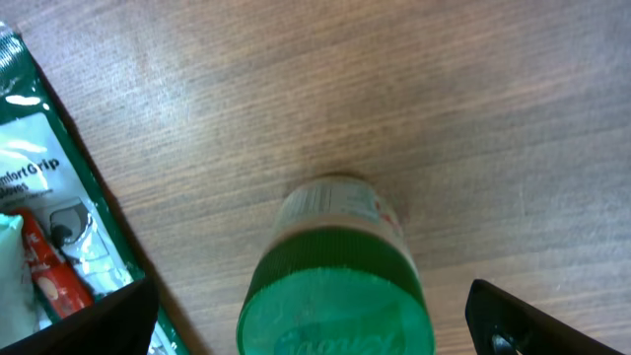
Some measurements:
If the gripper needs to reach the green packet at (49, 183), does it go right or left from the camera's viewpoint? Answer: left
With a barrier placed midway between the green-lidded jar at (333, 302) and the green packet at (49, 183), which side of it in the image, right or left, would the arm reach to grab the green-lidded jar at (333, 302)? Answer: right
